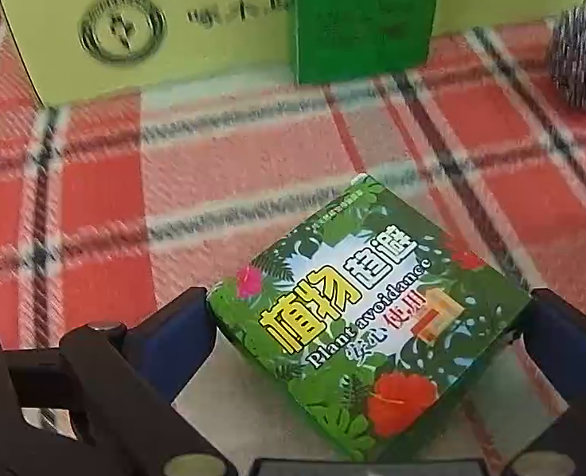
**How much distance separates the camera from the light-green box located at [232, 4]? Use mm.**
It's about 227 mm away.

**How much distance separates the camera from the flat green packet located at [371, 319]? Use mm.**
It's about 137 mm away.

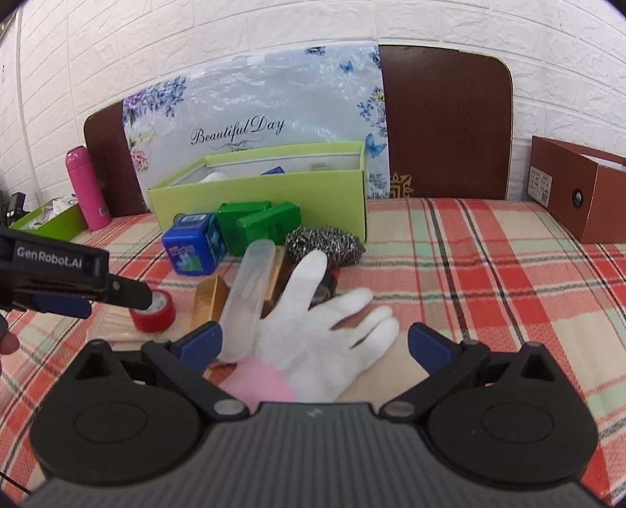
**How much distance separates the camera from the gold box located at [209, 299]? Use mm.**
It's about 214 mm away.

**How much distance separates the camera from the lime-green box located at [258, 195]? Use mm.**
It's about 313 mm away.

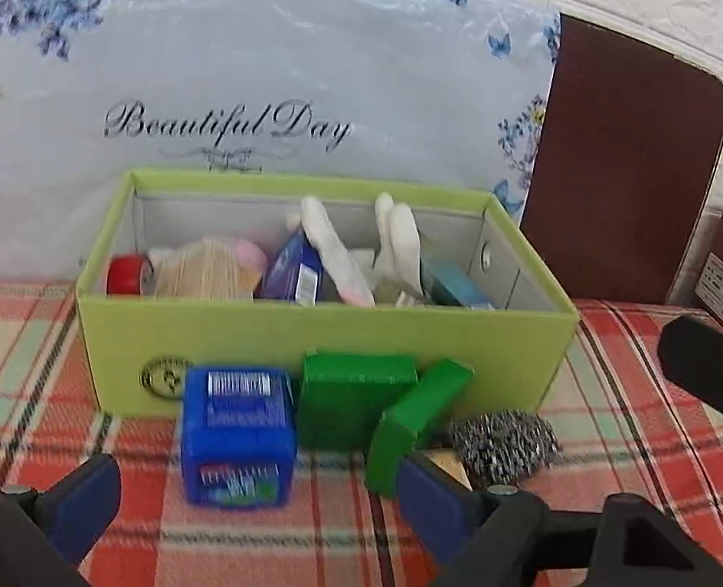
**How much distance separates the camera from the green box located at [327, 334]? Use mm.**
It's about 291 mm away.

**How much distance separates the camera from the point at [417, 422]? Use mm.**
It's about 271 mm away.

